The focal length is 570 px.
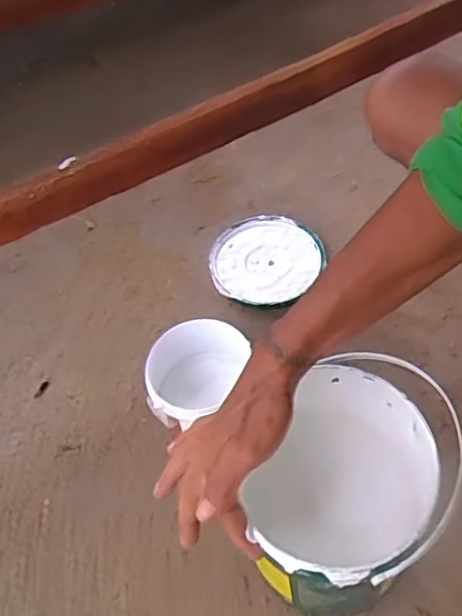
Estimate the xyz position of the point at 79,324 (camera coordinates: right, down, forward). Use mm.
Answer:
(-214, 22, 841)

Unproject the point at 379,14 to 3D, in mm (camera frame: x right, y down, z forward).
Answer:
(406, -803, 1485)

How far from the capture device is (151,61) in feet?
4.15

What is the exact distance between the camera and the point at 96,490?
0.69 meters

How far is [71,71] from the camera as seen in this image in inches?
46.63

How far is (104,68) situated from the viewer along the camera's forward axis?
1218mm

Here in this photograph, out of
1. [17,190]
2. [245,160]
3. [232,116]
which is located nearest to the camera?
[17,190]

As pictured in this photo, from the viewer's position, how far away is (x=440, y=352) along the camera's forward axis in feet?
2.49

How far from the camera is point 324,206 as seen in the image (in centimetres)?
93.2

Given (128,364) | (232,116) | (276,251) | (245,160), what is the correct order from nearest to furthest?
(232,116), (128,364), (276,251), (245,160)

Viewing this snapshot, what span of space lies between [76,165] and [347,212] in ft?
1.50

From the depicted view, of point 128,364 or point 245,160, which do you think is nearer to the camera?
point 128,364

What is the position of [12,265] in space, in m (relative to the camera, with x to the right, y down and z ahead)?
(-0.336, -0.068, 0.908)

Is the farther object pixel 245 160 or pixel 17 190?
pixel 245 160

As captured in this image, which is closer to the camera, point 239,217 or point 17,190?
point 17,190

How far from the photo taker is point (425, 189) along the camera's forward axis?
36.4cm

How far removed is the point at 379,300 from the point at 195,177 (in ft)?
2.14

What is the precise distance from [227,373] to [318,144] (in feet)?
1.86

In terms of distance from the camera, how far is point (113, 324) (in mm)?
832

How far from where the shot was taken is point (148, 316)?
0.83 meters

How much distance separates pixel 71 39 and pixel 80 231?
42.7 centimetres

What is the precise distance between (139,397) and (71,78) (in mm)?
779

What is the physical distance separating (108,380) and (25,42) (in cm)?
67.6
